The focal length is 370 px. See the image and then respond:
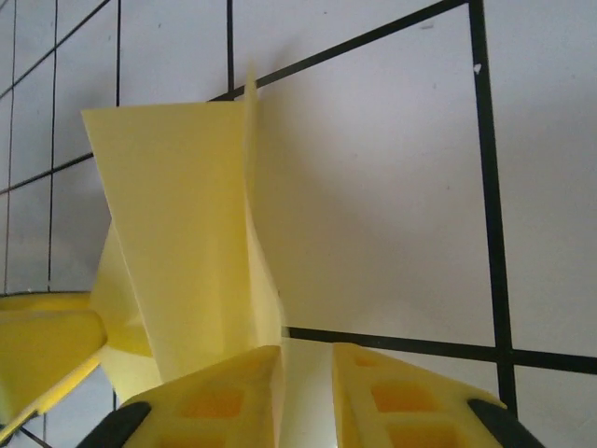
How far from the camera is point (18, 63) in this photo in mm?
343

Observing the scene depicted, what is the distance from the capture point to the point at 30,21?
12.90 inches

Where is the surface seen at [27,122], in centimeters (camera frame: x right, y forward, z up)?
(-23.9, 32.1, 9.3)

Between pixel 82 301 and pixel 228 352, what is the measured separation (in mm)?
86

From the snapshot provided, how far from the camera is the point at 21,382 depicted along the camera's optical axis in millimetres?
125

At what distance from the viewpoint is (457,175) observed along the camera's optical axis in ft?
0.34

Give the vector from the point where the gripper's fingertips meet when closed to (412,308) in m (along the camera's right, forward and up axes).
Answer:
(0.032, 0.016, 0.010)

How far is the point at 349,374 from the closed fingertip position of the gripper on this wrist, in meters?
0.02

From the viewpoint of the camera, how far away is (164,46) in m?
0.20

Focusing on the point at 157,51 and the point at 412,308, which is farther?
the point at 157,51

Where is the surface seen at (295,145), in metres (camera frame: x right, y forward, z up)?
(-0.001, 0.139, 0.031)

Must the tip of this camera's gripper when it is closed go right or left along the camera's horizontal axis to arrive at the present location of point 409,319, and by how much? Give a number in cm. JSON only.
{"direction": "right", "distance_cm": 3.1}

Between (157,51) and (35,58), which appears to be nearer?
(157,51)

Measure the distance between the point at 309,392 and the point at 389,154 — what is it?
0.09 metres

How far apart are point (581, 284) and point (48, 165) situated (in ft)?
1.11

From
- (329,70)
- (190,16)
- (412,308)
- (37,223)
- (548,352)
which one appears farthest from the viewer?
(37,223)

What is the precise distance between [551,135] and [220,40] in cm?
14.1

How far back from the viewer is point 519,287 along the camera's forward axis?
93mm

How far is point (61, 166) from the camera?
273mm

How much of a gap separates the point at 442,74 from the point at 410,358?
8.4 centimetres

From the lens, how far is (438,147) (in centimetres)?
10.7

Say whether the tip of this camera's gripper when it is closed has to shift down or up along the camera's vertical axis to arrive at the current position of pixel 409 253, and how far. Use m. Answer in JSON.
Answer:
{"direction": "up", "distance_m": 0.027}

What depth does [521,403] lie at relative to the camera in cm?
9.2

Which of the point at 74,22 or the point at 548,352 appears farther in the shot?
the point at 74,22

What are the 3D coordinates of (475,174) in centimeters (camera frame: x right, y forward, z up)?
(4.9, 10.1, 1.5)

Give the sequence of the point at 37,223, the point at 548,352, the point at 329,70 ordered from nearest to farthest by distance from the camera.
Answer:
the point at 548,352, the point at 329,70, the point at 37,223

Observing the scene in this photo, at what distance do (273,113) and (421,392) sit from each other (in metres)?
0.11
